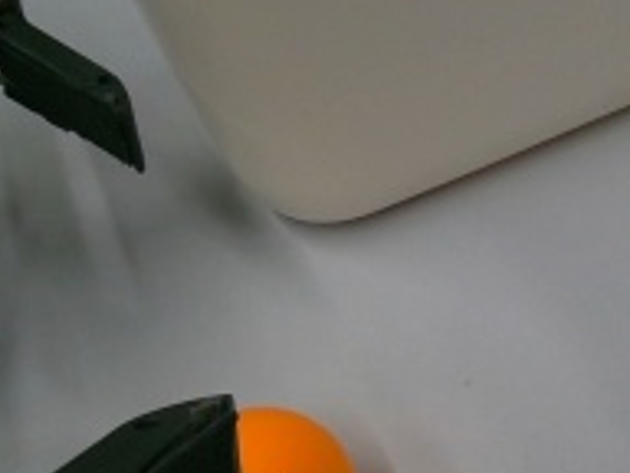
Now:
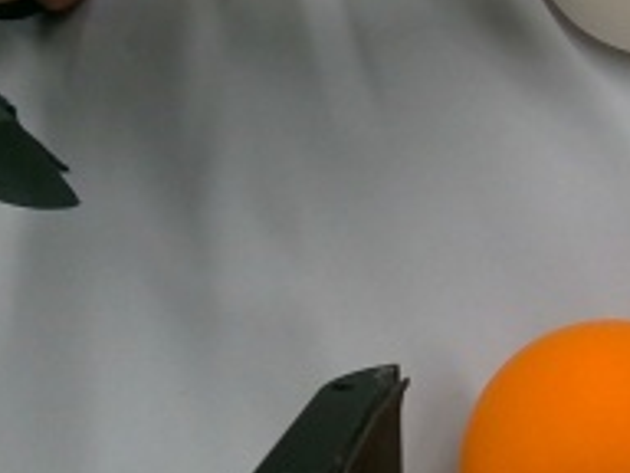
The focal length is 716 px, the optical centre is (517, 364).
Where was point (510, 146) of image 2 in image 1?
[235, 300]
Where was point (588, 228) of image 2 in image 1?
[289, 348]
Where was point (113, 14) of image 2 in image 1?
out of view
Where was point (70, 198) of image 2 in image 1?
out of view
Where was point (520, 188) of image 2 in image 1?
[242, 330]
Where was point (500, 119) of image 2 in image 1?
[228, 283]
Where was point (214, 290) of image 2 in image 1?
[17, 443]
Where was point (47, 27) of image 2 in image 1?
out of view
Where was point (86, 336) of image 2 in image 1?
out of view
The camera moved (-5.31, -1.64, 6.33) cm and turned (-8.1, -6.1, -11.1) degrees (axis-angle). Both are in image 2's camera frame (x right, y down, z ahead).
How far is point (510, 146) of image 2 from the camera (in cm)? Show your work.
Match in image 1: (235, 300)
Lens distortion: small
With the camera's turn undone = (235, 300) rotated by (8.1, 6.1, 11.1) degrees = (340, 154)
Shift in x = 340 - 510 = -170 px
Pixels from centre = 340 - 517 = -177 px
Depth = (focal length * move right - pixels from centre * move ahead) / shift = (716 * (-5.31) - (-177) * 6.33) / (-170) = (-3801.96 - (-1120.41)) / (-170) = -2681.55 / (-170) = 15.8 cm
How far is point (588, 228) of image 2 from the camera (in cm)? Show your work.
Match in image 1: (289, 348)
Lens distortion: small
With the camera's turn undone = (289, 348) rotated by (8.1, 6.1, 11.1) degrees = (384, 212)
Shift in x = 384 - 588 = -204 px
Pixels from centre = 384 - 517 = -133 px
Depth = (focal length * move right - pixels from centre * move ahead) / shift = (716 * (-5.31) - (-133) * 6.33) / (-204) = (-3801.96 - (-841.89)) / (-204) = -2960.07 / (-204) = 14.5 cm
